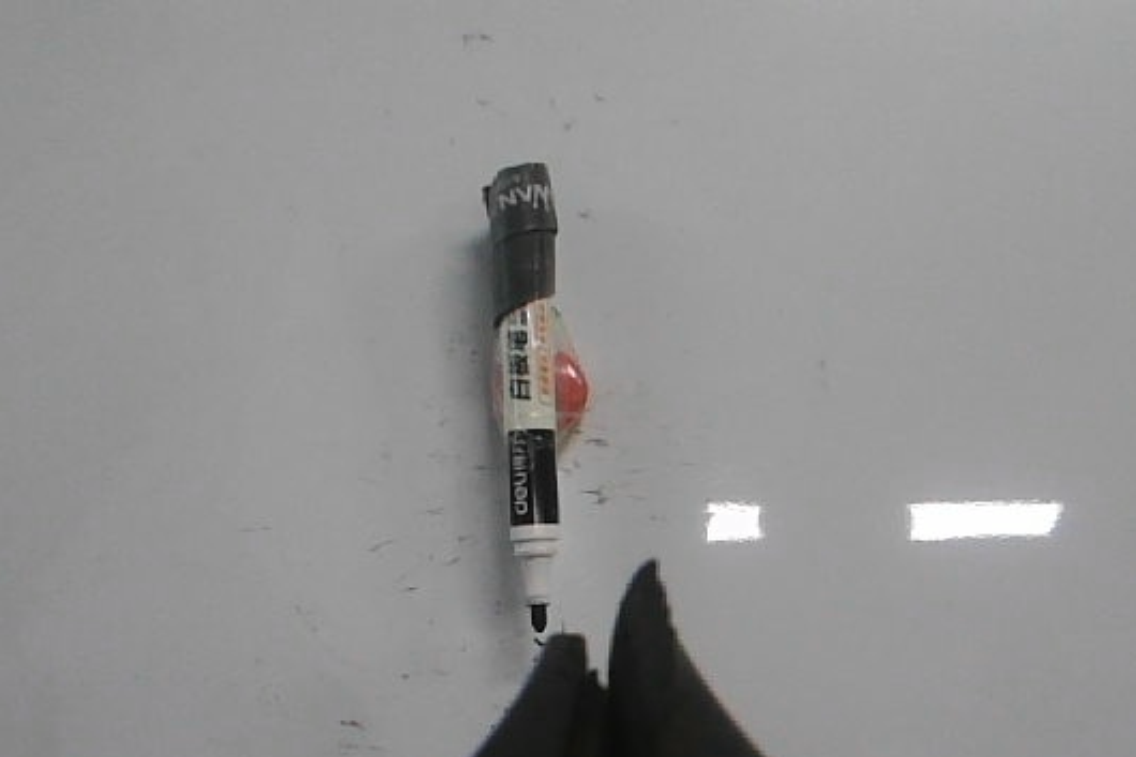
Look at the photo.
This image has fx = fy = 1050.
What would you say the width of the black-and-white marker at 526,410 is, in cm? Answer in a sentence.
Measured across, the black-and-white marker at 526,410 comes to 1.6 centimeters.

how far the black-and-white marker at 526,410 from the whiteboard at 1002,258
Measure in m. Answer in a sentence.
A string stretched from the black-and-white marker at 526,410 to the whiteboard at 1002,258 would measure 0.161 meters.

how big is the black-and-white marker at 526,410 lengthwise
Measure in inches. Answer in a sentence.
Tip to tip, the black-and-white marker at 526,410 measures about 5.1 inches.

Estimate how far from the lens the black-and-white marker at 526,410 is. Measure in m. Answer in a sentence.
The black-and-white marker at 526,410 is at a depth of 0.307 meters.

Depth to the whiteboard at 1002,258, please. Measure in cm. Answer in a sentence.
Along the camera's viewing axis, the whiteboard at 1002,258 is 33.9 centimeters out.

